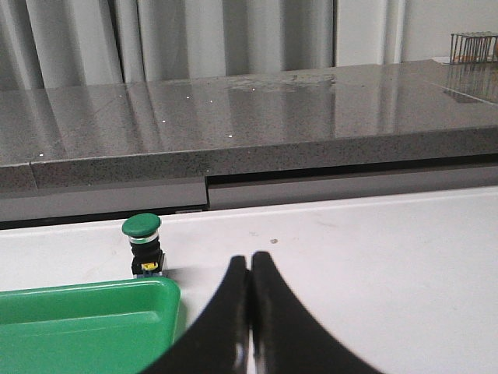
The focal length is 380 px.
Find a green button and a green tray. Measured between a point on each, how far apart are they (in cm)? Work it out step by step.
Green button: at (142, 225), depth ≈ 38.4 cm
Green tray: at (110, 326), depth ≈ 36.7 cm
Gap in the image plane ≈ 9.7 cm
Depth gap = 38.4 - 36.7 = 1.7 cm
Distance = √(gap in the image plane² + depth gap²) = √(9.7² + 1.7²) = 9.8 cm
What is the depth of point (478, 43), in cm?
105.1
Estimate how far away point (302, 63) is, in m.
1.16
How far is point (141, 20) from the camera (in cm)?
104.7
